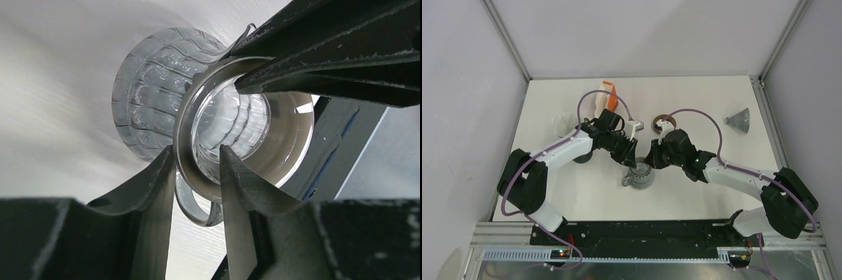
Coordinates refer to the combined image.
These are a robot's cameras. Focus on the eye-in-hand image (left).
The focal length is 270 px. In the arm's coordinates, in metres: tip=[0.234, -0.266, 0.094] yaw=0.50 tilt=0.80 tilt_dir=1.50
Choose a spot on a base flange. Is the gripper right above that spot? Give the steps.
Base flange: at (183, 133)
Going straight down, the gripper lands at: (197, 151)
Error right in the image ≈ -0.013 m
Error up in the image ≈ 0.015 m
Image right, in the arm's axes = (cos(yaw), sin(yaw)) = (cos(0.50), sin(0.50)) = (0.878, 0.479)
Image up, in the arm's axes = (-sin(yaw), cos(yaw)) = (-0.479, 0.878)
Move = error right × image right + error up × image up = -0.013 × (0.878, 0.479) + 0.015 × (-0.479, 0.878) = (-0.019, 0.007) m
Target = tip + move = (0.234, -0.266) + (-0.019, 0.007) = (0.215, -0.259) m
Length of the move = √((-0.019)² + 0.007²) = 0.02025 m
Lined up (within 0.02 m)? 0.02025 ≥ 0.02, so no
